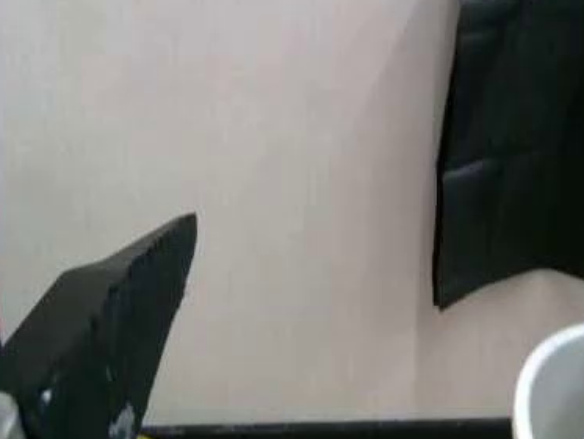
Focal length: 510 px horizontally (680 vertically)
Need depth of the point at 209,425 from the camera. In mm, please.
643 mm

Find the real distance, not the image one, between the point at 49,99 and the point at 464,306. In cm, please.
48.4 cm

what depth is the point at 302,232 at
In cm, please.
57.2 cm

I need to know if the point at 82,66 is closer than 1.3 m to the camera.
yes

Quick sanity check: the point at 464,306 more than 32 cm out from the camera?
yes

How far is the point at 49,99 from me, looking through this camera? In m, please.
0.536 m

